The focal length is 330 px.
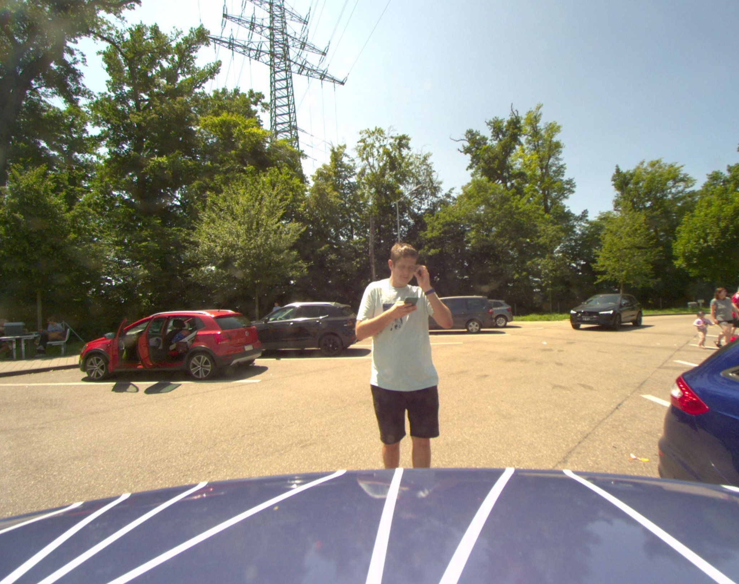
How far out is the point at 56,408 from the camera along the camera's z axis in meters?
6.27

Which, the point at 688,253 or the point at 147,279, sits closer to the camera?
the point at 147,279

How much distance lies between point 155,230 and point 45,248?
31.0 feet

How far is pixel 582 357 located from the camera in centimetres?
836

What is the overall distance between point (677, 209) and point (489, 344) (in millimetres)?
39596

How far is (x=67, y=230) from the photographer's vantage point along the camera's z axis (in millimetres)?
13386

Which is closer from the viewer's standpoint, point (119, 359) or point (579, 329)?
point (119, 359)

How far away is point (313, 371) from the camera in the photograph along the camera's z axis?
8.23 metres

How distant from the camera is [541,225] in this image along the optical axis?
28.2 metres

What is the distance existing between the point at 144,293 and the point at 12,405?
1577 centimetres

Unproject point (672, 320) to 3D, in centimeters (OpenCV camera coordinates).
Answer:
(1847, 169, 1814)

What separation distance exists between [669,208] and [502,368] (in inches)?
1765

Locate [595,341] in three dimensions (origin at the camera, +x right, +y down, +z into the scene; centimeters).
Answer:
(832, 180, 1118)

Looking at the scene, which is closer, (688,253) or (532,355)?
(532,355)

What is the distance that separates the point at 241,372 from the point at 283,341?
156cm

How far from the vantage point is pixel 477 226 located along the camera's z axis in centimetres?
2833

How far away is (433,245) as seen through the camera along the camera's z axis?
2618 centimetres

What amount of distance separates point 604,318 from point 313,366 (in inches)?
492

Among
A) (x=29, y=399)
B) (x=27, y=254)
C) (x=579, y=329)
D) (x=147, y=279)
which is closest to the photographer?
(x=29, y=399)

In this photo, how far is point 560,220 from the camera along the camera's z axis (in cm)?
3245

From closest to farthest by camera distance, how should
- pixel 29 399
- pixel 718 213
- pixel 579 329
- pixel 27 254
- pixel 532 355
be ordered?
pixel 29 399, pixel 532 355, pixel 27 254, pixel 579 329, pixel 718 213

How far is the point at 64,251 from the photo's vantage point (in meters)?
13.6

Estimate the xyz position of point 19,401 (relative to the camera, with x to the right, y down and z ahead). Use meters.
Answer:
(-6.61, 2.10, 6.85)
